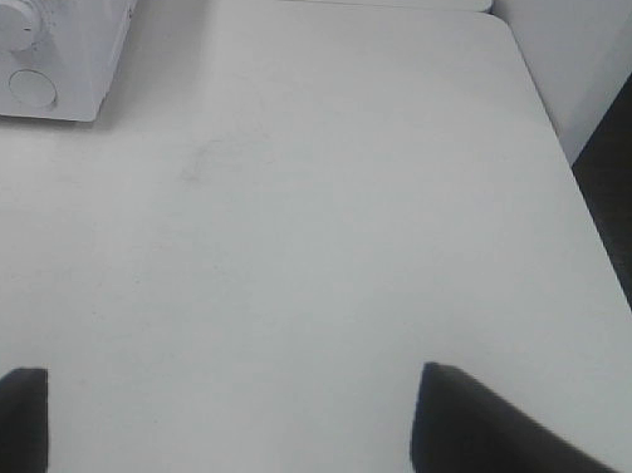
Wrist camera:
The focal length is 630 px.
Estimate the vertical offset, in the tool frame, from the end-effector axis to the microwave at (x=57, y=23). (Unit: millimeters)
61 mm up
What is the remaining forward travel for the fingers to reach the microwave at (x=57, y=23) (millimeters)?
378 mm
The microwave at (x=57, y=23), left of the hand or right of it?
left
